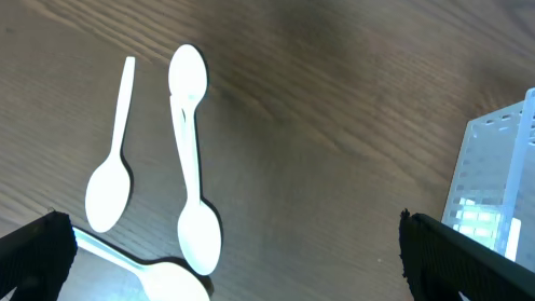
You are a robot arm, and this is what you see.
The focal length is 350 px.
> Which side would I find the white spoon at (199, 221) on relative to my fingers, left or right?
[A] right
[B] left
B
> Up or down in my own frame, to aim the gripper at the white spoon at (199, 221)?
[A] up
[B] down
B
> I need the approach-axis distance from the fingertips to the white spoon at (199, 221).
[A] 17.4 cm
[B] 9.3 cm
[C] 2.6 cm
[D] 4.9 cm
A
